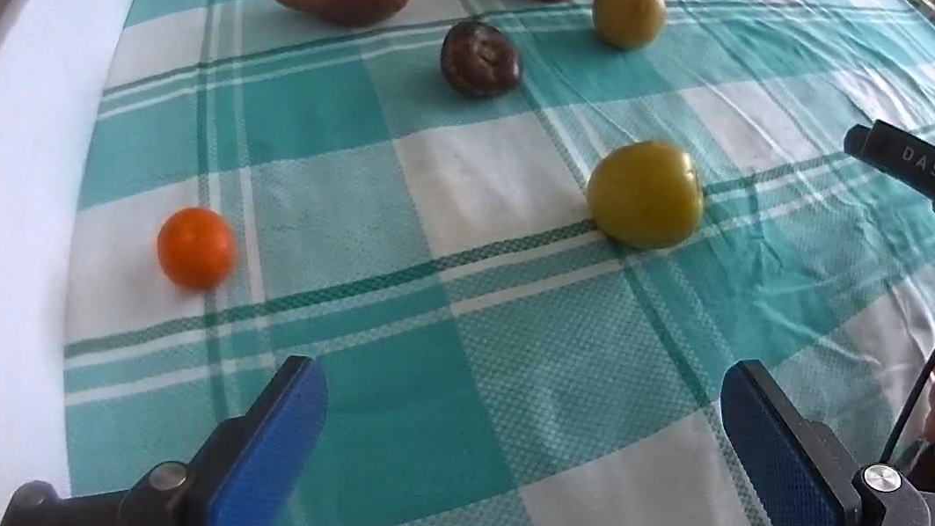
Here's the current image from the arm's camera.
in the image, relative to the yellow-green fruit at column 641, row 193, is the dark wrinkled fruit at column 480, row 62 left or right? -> Left
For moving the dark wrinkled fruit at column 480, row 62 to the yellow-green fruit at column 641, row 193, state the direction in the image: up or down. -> Down
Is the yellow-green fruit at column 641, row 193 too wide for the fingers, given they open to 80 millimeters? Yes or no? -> No
